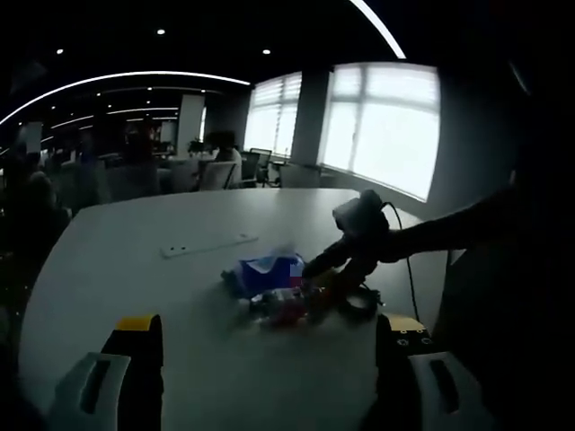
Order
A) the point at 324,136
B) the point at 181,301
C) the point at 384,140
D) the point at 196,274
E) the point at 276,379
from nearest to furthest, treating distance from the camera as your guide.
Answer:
the point at 276,379 < the point at 181,301 < the point at 196,274 < the point at 384,140 < the point at 324,136

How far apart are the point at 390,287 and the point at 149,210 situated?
902mm

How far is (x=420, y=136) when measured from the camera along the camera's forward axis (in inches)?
59.17

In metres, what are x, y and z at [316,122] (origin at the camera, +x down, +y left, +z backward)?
(-1.619, -0.576, -2.622)

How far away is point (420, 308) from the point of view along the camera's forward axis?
1.130 ft

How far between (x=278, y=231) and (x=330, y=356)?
0.431m

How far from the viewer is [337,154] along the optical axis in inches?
101.78

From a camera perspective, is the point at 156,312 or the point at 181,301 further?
the point at 181,301

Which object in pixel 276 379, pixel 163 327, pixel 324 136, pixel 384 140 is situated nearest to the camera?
pixel 276 379

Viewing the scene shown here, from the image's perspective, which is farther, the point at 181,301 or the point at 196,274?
the point at 196,274

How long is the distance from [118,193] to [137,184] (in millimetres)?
151

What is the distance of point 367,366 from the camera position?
0.226m

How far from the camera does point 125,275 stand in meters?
0.336

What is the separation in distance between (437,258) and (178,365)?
887mm

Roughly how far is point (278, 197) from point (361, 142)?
1.929 metres

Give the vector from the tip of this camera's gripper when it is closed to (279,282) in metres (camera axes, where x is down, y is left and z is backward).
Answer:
(0.065, -0.003, -0.256)

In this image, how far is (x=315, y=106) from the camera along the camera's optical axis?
8.363 ft

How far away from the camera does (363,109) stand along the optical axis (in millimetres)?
2013

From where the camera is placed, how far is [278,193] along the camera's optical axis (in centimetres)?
100.8

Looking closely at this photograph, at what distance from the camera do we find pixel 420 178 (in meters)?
1.646

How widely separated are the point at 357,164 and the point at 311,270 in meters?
2.399

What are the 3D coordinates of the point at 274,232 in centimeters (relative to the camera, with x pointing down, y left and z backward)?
(1.9, 1.7, -61.6)

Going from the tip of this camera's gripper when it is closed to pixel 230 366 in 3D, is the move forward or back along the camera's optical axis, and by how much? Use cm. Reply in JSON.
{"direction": "forward", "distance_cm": 9.6}

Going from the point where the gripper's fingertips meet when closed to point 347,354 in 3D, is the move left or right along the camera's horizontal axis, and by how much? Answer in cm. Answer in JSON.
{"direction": "right", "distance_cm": 11.6}

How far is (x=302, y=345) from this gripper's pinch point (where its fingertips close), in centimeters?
21.2

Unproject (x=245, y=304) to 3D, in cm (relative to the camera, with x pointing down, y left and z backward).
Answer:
(15.1, 6.5, -34.0)
